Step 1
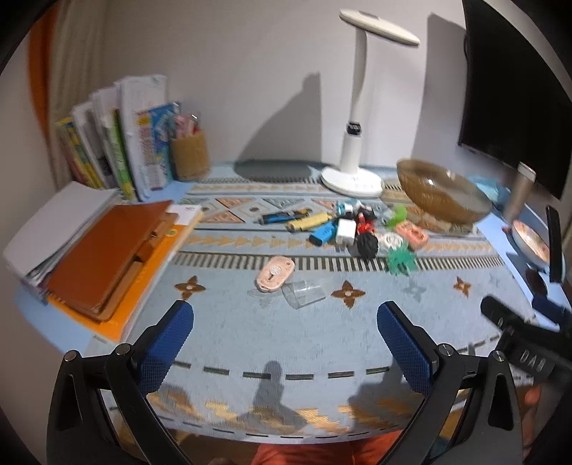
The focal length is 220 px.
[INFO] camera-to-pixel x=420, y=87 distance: 0.409 meters
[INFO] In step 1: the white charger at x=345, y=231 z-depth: 0.315 meters
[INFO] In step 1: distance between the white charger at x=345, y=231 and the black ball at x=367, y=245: 0.039 meters
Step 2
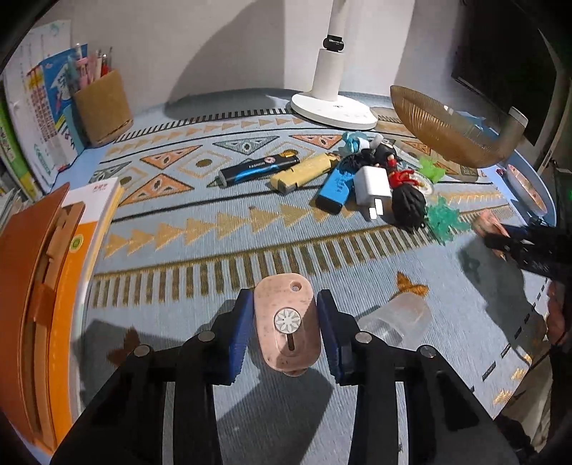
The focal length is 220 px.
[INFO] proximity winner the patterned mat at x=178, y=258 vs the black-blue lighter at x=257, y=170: the patterned mat
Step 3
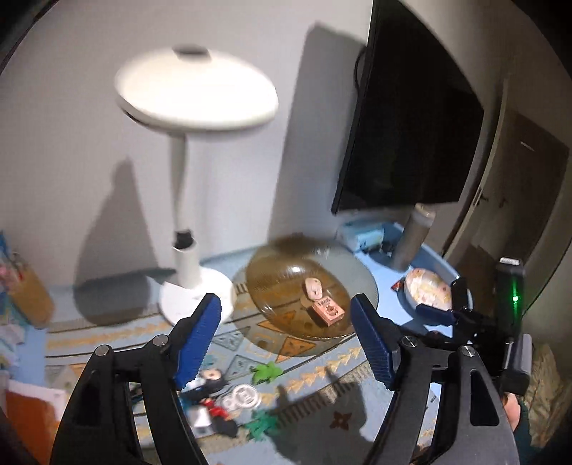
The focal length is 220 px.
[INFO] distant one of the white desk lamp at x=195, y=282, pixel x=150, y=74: the white desk lamp at x=195, y=282
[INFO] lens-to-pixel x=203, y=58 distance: 0.171 meters
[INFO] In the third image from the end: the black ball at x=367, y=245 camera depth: 0.295 meters
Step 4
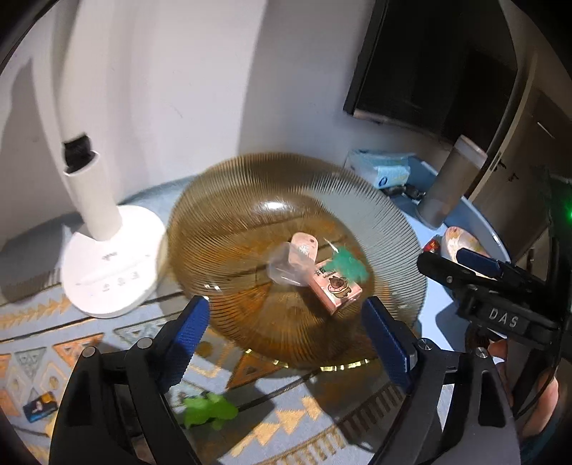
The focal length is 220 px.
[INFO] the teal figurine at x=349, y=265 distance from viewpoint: 0.248 meters
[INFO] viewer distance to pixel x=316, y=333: 0.211 meters
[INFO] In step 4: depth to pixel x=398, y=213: 0.259 meters
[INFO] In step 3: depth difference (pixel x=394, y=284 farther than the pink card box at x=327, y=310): 0.128 meters
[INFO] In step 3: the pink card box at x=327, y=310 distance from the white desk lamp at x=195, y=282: 0.271 meters
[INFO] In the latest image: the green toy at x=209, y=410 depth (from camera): 0.132 meters
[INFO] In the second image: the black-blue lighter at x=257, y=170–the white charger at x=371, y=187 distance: 0.106 meters
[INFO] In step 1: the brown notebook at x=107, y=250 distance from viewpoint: 0.246 meters
